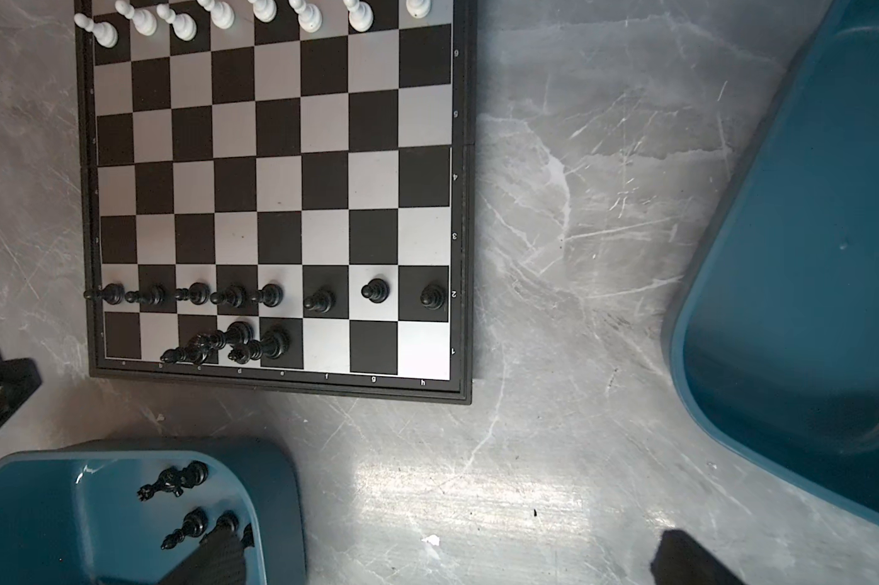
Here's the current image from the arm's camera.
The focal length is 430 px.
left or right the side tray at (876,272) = Right
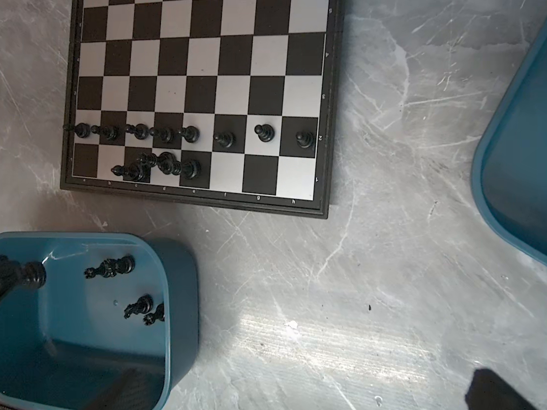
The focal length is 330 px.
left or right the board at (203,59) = Left
